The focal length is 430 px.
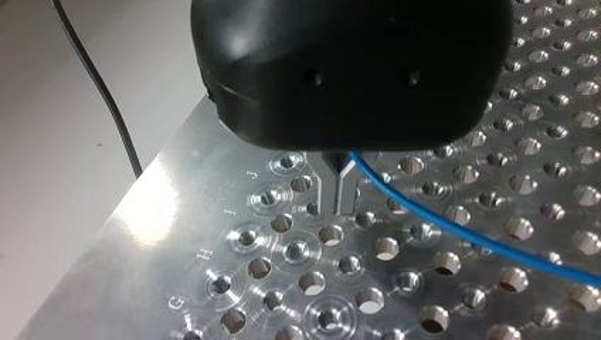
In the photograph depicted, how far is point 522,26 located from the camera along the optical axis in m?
0.22

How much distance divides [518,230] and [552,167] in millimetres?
32

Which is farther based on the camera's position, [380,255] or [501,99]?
[501,99]

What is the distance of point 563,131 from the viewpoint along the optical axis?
17.2 centimetres

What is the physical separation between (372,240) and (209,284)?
0.06 m

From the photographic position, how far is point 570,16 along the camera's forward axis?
218mm

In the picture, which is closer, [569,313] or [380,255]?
[569,313]

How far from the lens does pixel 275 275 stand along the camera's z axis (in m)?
0.15

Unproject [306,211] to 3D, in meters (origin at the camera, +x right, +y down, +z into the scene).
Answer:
(0.001, 0.011, 0.166)

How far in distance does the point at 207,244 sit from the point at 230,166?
40 mm

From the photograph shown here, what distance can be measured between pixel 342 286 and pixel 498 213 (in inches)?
2.41

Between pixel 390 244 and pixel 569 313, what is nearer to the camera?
pixel 569 313

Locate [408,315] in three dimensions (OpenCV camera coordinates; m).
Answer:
(0.032, 0.041, 0.135)

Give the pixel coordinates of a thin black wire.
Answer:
(99,85)

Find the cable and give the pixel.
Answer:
[455, 228]

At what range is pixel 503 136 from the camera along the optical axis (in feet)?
0.57

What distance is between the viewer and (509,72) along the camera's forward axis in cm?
19.8

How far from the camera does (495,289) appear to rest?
13.6cm

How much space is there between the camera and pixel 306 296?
0.14 meters
